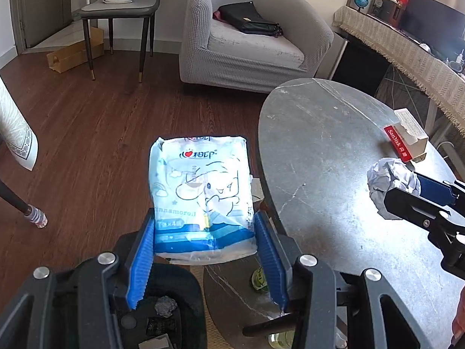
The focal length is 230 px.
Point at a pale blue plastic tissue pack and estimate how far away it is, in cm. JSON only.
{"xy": [200, 179], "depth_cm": 12.2}
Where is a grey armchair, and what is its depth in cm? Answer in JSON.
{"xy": [217, 54], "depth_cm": 96.9}
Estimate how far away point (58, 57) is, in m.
1.286
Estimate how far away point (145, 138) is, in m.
0.946
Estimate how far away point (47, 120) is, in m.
0.932
